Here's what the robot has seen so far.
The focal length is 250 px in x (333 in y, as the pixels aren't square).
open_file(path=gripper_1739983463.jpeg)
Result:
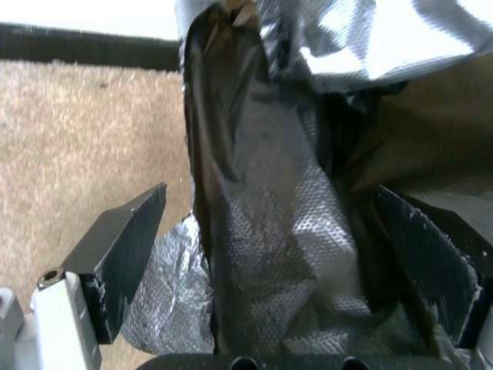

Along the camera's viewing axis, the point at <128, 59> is 424 millimetres out.
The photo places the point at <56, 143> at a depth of 381 millimetres.
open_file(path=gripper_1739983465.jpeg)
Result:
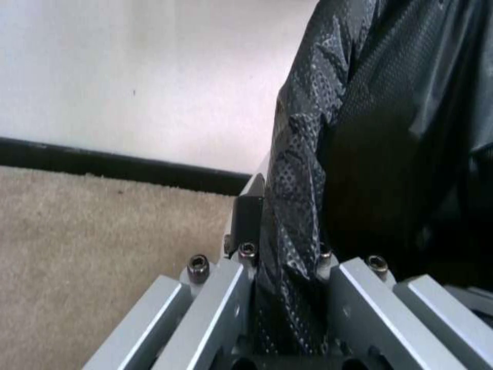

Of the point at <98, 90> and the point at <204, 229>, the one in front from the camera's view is the point at <98, 90>.
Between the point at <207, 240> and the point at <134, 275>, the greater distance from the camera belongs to the point at <207, 240>.
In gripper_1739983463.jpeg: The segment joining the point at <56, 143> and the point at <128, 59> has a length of 152 millimetres.
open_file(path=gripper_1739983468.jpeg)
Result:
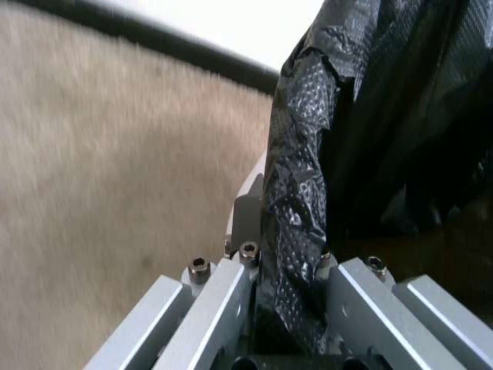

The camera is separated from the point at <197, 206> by 440 millimetres.
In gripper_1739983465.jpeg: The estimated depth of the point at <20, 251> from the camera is 429 millimetres.
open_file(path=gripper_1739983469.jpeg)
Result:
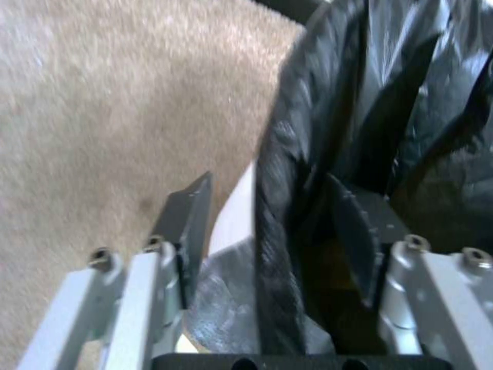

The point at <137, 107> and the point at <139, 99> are 9 millimetres apart.
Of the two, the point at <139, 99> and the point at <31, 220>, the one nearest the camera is the point at <31, 220>.
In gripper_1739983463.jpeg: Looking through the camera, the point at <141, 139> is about 408 millimetres away.
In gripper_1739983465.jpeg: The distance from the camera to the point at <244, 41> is 440 millimetres.
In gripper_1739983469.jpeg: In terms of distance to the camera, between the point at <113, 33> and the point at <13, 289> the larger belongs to the point at <113, 33>.
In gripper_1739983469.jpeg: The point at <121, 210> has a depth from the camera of 326 millimetres.
